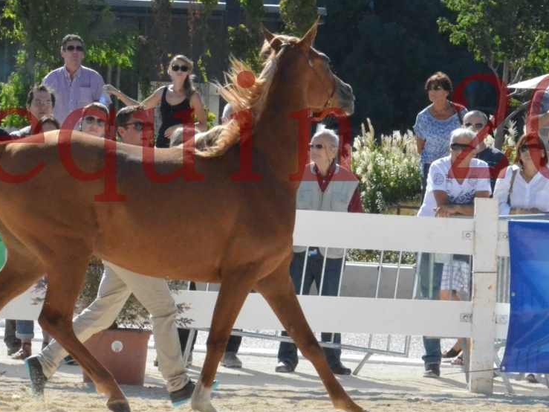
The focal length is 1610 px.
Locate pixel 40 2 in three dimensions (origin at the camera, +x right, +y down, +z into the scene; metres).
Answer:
(-4.62, -4.01, 31.63)

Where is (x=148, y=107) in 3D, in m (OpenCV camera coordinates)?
(-0.95, -0.74, 12.13)

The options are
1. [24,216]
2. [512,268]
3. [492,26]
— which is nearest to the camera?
[24,216]

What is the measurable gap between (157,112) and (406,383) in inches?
120

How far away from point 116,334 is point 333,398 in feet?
6.40

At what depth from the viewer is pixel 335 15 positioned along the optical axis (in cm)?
4991

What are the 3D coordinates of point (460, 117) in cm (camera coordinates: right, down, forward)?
(143, -68, 1233)

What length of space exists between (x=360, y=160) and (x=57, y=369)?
956 cm

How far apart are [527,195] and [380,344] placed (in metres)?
2.36

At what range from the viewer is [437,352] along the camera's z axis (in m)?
10.6

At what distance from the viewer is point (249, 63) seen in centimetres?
1545

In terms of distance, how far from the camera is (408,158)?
19501 millimetres

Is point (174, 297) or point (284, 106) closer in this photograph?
point (284, 106)

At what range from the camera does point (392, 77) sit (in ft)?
160

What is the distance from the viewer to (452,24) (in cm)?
4235

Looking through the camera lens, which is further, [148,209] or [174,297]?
[174,297]

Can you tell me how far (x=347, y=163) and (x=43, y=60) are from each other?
18.1m

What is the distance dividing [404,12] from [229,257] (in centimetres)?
4280

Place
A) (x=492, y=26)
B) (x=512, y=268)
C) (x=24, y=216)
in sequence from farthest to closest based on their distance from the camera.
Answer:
(x=492, y=26) > (x=512, y=268) > (x=24, y=216)

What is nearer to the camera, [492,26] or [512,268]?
[512,268]

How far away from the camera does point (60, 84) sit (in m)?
12.7

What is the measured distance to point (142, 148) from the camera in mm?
8404

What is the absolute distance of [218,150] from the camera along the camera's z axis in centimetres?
839
